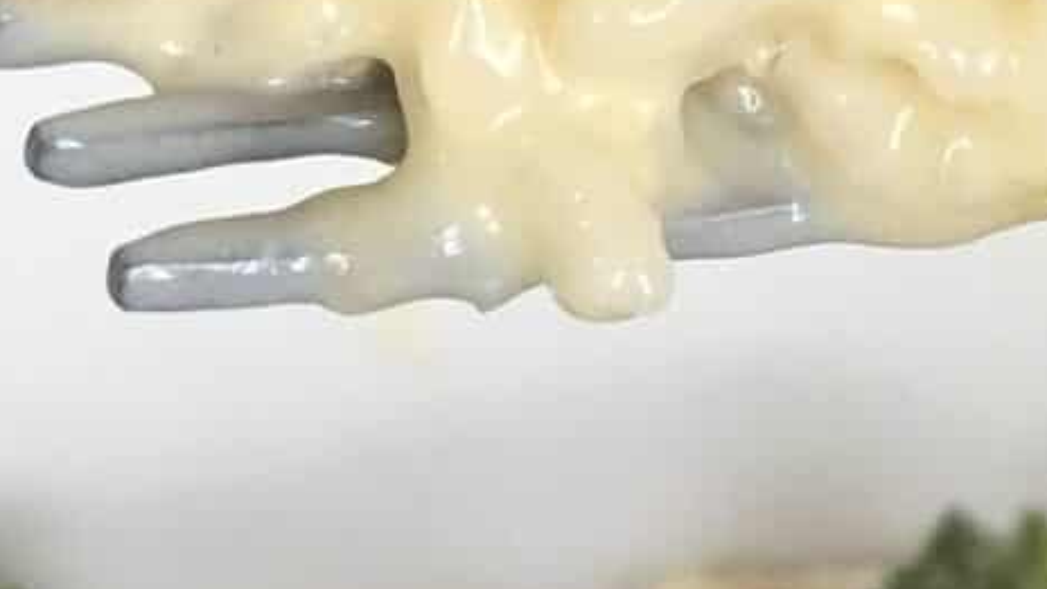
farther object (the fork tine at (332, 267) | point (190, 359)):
Point (190, 359)
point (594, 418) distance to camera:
0.26 metres
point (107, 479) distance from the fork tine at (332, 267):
0.06 metres
